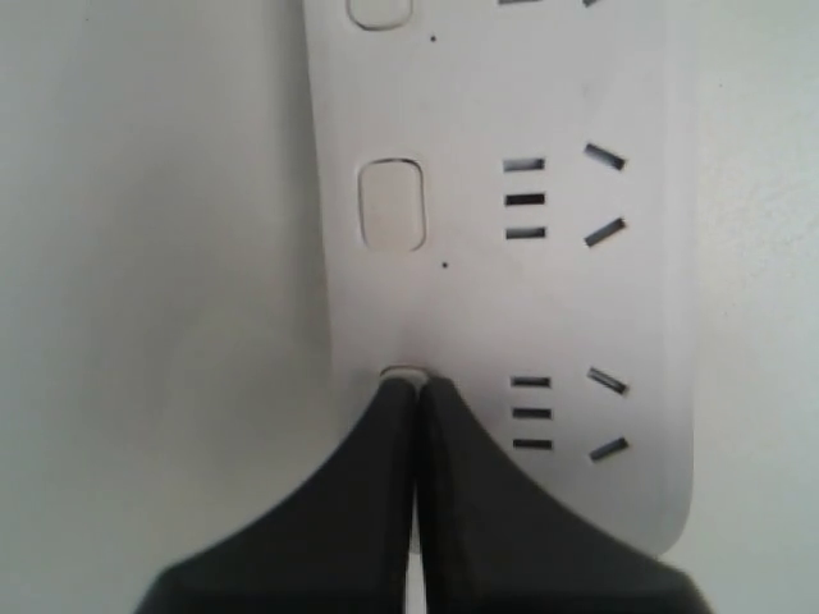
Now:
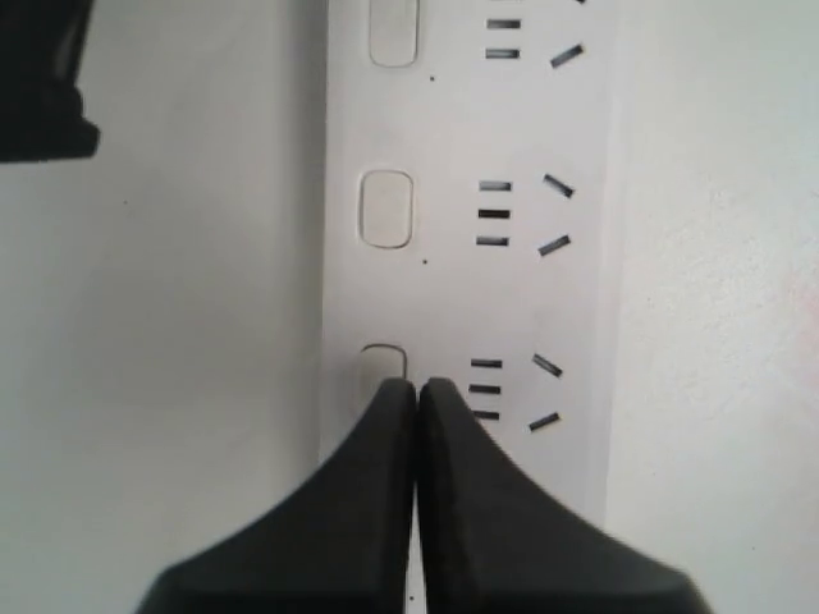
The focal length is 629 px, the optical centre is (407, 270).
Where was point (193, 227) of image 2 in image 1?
[156, 35]
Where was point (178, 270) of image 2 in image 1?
[142, 91]
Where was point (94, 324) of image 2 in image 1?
[56, 162]
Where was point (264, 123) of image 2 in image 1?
out of view
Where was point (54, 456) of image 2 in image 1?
[26, 317]
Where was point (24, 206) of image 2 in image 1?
out of view
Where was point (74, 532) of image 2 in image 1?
[54, 403]
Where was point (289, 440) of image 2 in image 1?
[280, 290]
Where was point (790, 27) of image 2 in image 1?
out of view
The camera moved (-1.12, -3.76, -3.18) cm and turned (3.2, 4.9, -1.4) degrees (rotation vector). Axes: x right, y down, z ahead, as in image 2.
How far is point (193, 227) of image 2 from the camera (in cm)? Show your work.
In image 1: (156, 35)
Lens distortion: small
Without the rotation = (156, 35) rotated by (-3.2, -4.9, 1.4) degrees = (103, 59)
Shift in y = 59 − 227 = -168 px
Pixels from centre = 59 − 270 = -211 px
Depth = (focal length × move down − pixels from centre × move ahead) ÷ shift = (629 × (-3.76) − (-211) × (-3.18)) ÷ (-168) = (-2365.04 − 670.98) ÷ (-168) = -3036.02 ÷ (-168) = 18.1 cm
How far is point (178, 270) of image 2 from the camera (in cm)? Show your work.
In image 1: (142, 91)
Lens distortion: small
Without the rotation = (142, 91) rotated by (-3.2, -4.9, 1.4) degrees = (85, 115)
Shift in y = 115 − 270 = -155 px
Pixels from centre = 115 − 270 = -155 px
Depth = (focal length × move down − pixels from centre × move ahead) ÷ shift = (629 × (-3.76) − (-155) × (-3.18)) ÷ (-155) = (-2365.04 − 492.9) ÷ (-155) = -2857.94 ÷ (-155) = 18.4 cm
